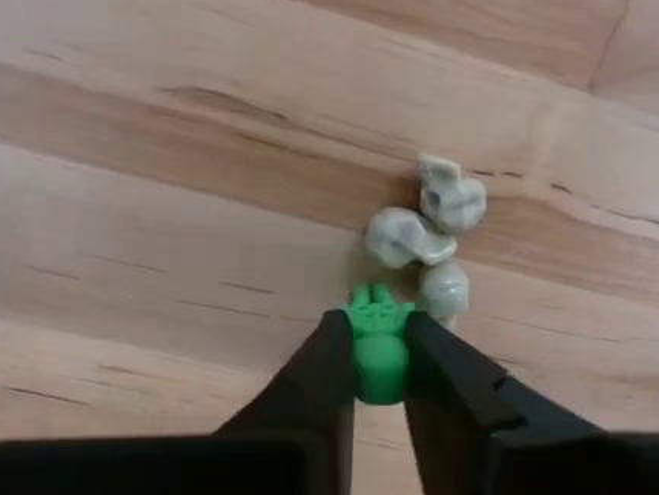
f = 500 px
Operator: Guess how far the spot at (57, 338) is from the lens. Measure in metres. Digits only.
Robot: 0.12
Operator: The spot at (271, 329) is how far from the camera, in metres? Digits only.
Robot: 0.12
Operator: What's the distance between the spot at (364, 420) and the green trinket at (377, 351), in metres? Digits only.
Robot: 0.05
